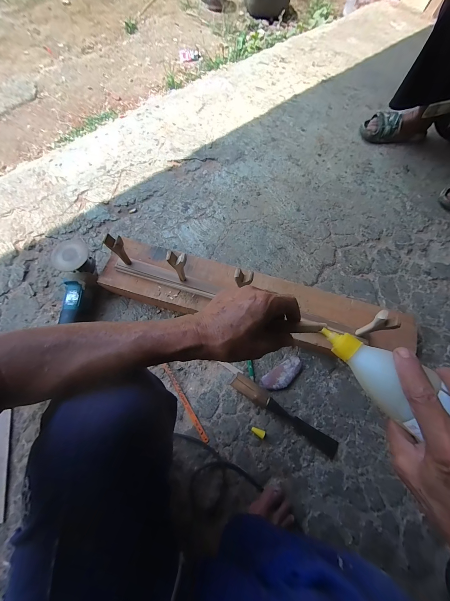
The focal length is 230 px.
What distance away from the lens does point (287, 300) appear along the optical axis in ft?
0.846

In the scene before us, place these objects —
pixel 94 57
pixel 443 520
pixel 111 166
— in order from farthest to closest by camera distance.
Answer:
pixel 94 57, pixel 111 166, pixel 443 520

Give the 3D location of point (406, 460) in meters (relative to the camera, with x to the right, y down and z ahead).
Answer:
(0.173, 0.153, 0.216)

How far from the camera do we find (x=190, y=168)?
32.76 inches

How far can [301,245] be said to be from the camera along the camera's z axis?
0.723 m

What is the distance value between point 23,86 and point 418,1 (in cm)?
224.9

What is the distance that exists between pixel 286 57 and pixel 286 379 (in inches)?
56.80

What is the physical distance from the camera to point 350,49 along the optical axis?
1110 millimetres

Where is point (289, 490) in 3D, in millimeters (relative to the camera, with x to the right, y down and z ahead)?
(143, 421, 502)

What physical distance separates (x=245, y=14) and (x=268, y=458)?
2367 mm

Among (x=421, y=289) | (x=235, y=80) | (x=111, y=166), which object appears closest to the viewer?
(x=421, y=289)

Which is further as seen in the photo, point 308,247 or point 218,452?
point 308,247

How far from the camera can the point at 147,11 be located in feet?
4.745

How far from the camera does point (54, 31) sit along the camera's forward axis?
139.2 cm

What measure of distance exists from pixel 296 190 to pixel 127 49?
1.365m

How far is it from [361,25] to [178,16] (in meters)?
1.077

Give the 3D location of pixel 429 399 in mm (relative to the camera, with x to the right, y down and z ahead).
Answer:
(179, 86, 198)

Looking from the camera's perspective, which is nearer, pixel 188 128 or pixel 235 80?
pixel 188 128

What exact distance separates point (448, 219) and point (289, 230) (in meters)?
0.559

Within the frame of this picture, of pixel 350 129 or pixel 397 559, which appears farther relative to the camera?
pixel 350 129

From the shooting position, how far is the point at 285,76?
101.7 cm

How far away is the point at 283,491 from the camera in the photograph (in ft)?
1.642

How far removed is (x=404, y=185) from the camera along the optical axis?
820 mm
